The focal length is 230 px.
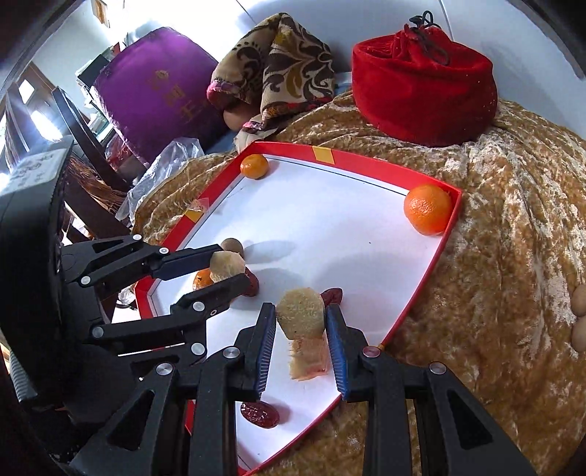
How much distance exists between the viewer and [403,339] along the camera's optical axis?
12.1 centimetres

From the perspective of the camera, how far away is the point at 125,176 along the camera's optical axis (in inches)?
20.93

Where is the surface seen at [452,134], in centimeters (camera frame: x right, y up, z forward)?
(14.0, 10.7, 14.9)

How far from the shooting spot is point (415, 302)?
0.128 metres

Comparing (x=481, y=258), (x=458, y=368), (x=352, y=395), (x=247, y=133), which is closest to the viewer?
(x=352, y=395)

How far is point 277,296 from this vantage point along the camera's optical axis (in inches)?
6.78

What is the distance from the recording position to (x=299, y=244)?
188mm

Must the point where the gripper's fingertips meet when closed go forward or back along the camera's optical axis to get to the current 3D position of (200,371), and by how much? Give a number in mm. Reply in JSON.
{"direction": "back", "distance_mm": 63}

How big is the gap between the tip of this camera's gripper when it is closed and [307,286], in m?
0.038

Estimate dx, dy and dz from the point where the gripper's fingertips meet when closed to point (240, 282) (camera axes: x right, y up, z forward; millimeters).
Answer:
(-41, 15, 19)

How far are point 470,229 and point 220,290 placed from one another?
17.7 centimetres

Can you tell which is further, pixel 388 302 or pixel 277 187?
pixel 277 187

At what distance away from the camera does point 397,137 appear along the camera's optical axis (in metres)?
0.193

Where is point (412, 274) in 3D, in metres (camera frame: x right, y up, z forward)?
(0.075, -0.015, 0.135)

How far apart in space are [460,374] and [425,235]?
96mm

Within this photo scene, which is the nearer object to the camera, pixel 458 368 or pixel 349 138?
pixel 458 368

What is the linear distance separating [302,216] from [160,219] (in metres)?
0.256

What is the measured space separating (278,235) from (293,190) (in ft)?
0.178

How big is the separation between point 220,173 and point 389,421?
29.4cm

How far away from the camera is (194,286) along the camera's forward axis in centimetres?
18.2

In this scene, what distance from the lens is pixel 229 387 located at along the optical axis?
0.063 metres

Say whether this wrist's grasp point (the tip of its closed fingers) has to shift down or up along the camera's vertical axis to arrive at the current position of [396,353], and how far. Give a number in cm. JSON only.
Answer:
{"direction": "down", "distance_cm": 2.6}

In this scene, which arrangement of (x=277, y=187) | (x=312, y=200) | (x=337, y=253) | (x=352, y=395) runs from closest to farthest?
(x=352, y=395) < (x=337, y=253) < (x=312, y=200) < (x=277, y=187)

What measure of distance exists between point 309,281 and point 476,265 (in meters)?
0.122

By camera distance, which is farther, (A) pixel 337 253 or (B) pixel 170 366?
(A) pixel 337 253

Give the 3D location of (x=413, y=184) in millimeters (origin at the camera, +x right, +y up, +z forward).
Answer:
(87, 51, 150)

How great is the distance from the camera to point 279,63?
24.1 cm
